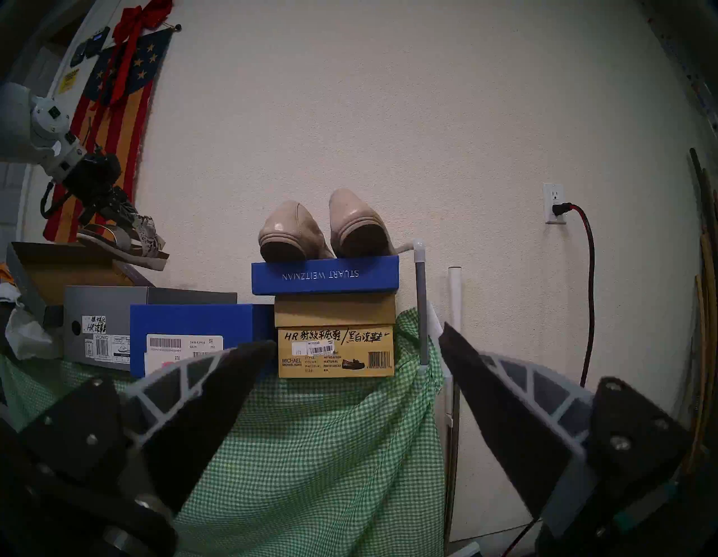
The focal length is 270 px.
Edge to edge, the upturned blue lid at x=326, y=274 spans 4cm.
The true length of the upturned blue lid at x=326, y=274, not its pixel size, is 17cm.
